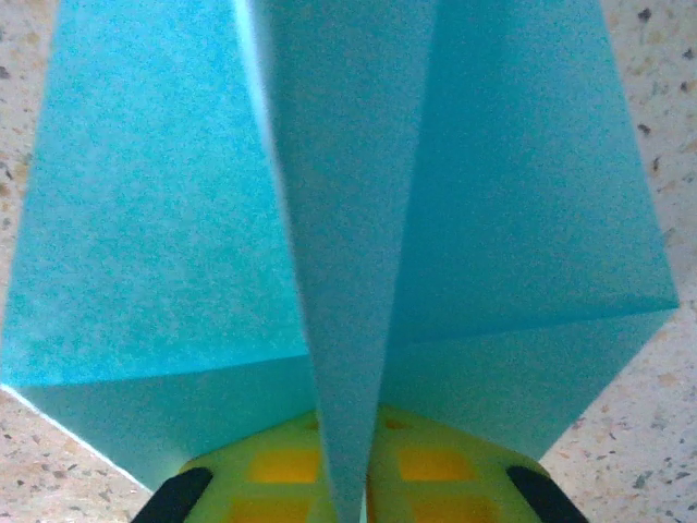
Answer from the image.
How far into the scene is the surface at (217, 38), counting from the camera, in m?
0.071 meters, roughly.
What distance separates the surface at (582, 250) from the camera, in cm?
I'd say 7.7 centimeters.
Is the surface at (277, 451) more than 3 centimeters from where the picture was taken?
yes
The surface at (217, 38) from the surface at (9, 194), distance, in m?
Somewhere around 0.053 meters.
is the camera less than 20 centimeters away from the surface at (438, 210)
yes
